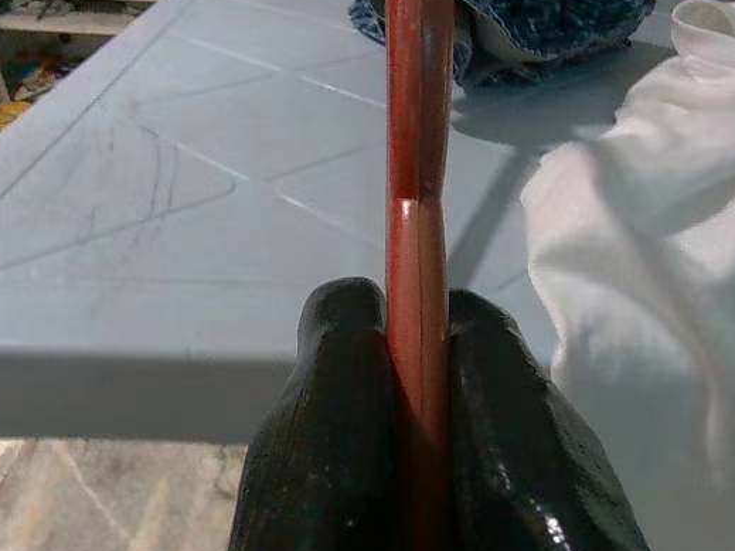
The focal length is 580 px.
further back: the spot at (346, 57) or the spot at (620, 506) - The spot at (346, 57)
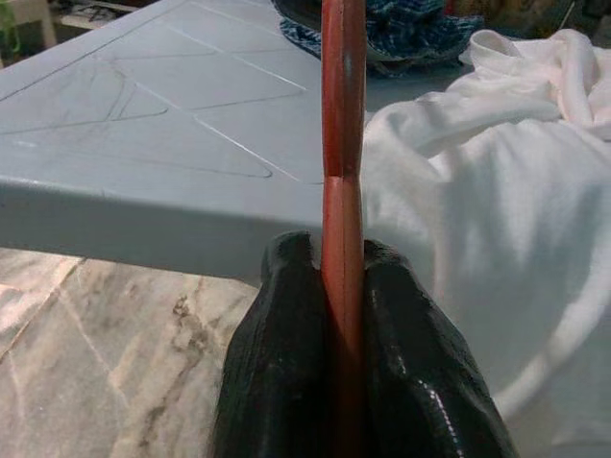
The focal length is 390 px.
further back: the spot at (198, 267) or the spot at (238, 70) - The spot at (238, 70)
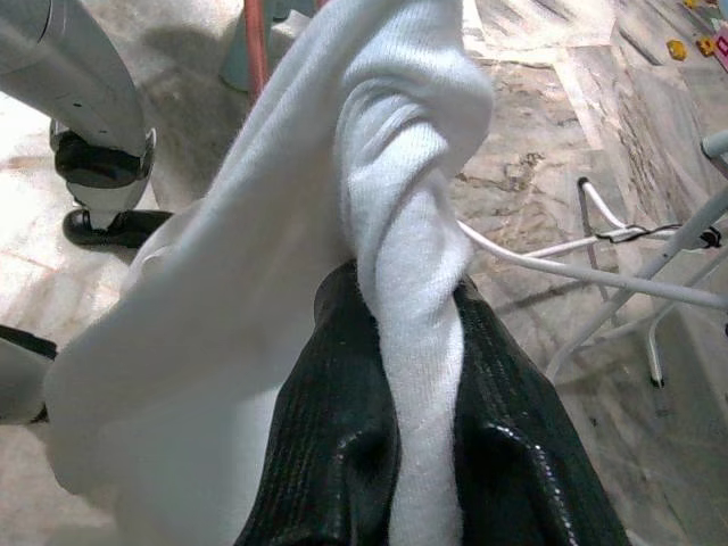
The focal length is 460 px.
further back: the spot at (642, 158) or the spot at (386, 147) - The spot at (642, 158)
